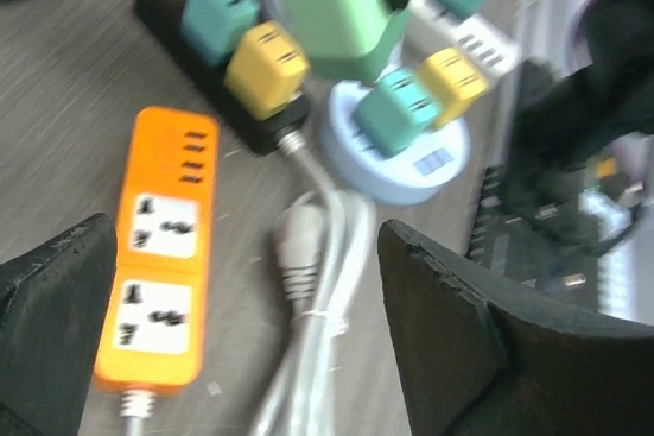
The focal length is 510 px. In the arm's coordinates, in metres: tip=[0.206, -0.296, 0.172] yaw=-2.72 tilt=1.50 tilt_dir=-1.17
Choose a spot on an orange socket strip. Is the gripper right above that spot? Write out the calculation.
Orange socket strip: pixel (154, 324)
Going straight down, the gripper lands at: (176, 346)
Gap right in the picture ≈ -0.011 m
Gap up in the picture ≈ 0.009 m
Picture right, in the arm's axes = (cos(yaw), sin(yaw)) = (cos(-2.72), sin(-2.72)) = (-0.912, -0.409)
Picture up, in the arm's axes = (-sin(yaw), cos(yaw)) = (0.409, -0.912)
Move = gap right * picture right + gap up * picture up = -0.011 * (-0.912, -0.409) + 0.009 * (0.409, -0.912) = (0.014, -0.004) m
Target = tip + move = (0.206, -0.296) + (0.014, -0.004) = (0.220, -0.300) m
Distance to move = sqrt(0.014^2 + (-0.004)^2) = 0.015 m
Lined up (within 0.02 m)? 0.015 < 0.02, so yes
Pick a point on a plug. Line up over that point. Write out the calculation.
Plug: pixel (395, 113)
Going straight down, the gripper lands at: (176, 346)
Gap right in the picture ≈ 0.119 m
Gap up in the picture ≈ 0.141 m
Picture right, in the arm's axes = (cos(yaw), sin(yaw)) = (cos(-2.72), sin(-2.72)) = (-0.912, -0.409)
Picture up, in the arm's axes = (-sin(yaw), cos(yaw)) = (0.409, -0.912)
Move = gap right * picture right + gap up * picture up = 0.119 * (-0.912, -0.409) + 0.141 * (0.409, -0.912) = (-0.051, -0.177) m
Target = tip + move = (0.206, -0.296) + (-0.051, -0.177) = (0.155, -0.473) m
Distance to move = sqrt((-0.051)^2 + (-0.177)^2) = 0.184 m
Lined up to begin with (within 0.02 m)? 0.184 >= 0.02, so no
